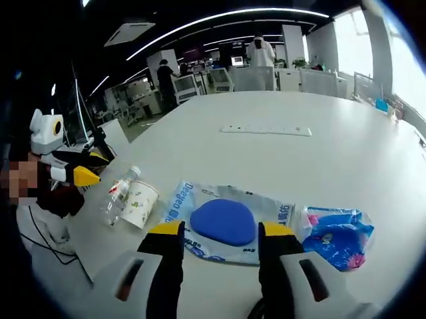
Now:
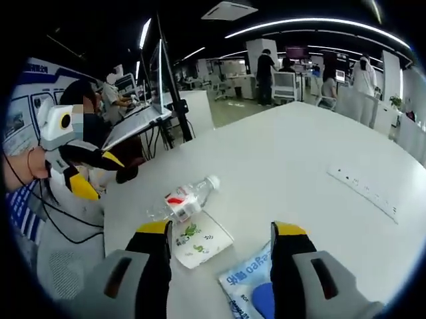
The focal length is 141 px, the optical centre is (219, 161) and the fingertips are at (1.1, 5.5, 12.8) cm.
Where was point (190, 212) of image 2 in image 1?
[125, 193]
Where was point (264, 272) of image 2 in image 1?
[190, 205]
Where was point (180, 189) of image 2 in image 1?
[115, 182]
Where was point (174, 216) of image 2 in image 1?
[116, 201]
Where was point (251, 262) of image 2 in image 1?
[175, 199]
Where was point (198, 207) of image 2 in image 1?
[128, 187]
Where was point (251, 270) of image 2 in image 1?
[178, 206]
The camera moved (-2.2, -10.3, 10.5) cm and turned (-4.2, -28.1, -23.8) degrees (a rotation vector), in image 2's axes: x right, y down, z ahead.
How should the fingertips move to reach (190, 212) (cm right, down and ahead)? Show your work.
Match in image 1: (125, 193)
Lens distortion: significant, but it mostly cancels in the depth
With the camera's turn undone = (125, 193) rotated by (4.2, 28.1, 23.8) degrees = (202, 157)
Shift in y = 157 - 212 = -55 px
Pixels from centre = 157 - 161 = -4 px
Depth = (focal length * move down - pixels from centre * move ahead) / shift = (141 * (-10.3) - (-4) * 10.5) / (-55) = (-1452.3 - (-42)) / (-55) = -1410.3 / (-55) = 25.6 cm
Right of the camera ≈ -5.5 cm
Down from the camera ≈ 9.9 cm
Offset = (right, down, depth) - fingertips = (-5.5, 9.9, 25.6) - (1.1, 5.5, 12.8) = (-6.6, 4.4, 12.8) cm
Is that point where the fingertips would close? no
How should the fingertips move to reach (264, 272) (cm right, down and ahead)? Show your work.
Match in image 1: (190, 205)
Lens distortion: too large to triangulate
Depth by eye ≈ 14.8 cm
Right of the camera ≈ 6.5 cm
Down from the camera ≈ 16.1 cm
Offset = (right, down, depth) - fingertips = (6.5, 16.1, 14.8) - (1.1, 5.5, 12.8) = (5.4, 10.6, 2.0) cm
Is that point where the fingertips would close? no
